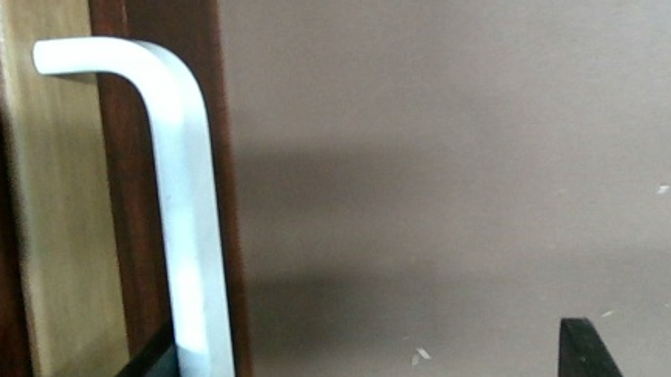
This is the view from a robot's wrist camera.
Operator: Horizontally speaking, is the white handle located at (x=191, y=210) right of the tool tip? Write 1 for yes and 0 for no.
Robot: 0
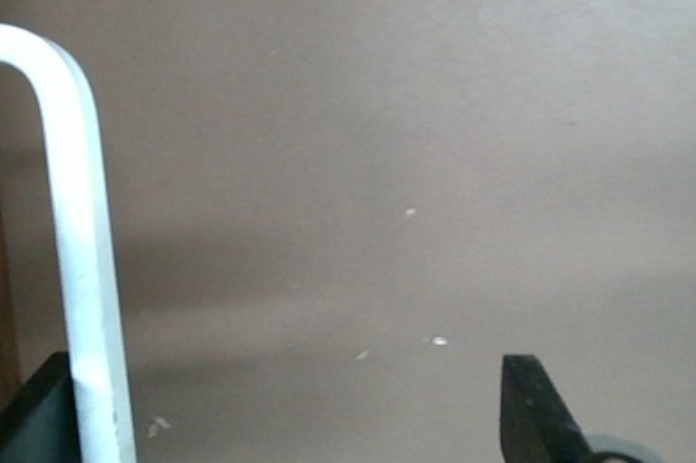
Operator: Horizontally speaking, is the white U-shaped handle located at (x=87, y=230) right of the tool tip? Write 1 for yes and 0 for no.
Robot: 0
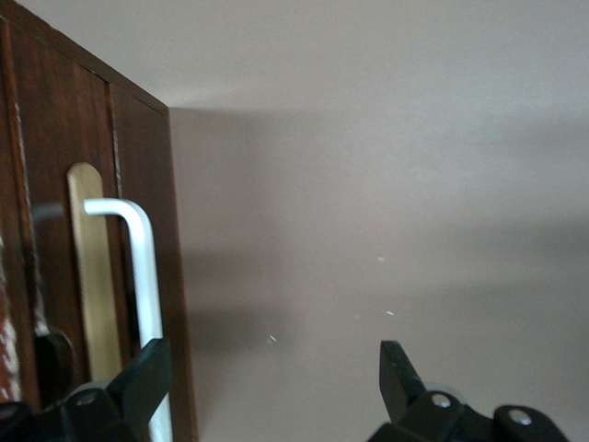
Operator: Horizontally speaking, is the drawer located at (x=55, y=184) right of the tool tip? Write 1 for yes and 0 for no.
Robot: 0
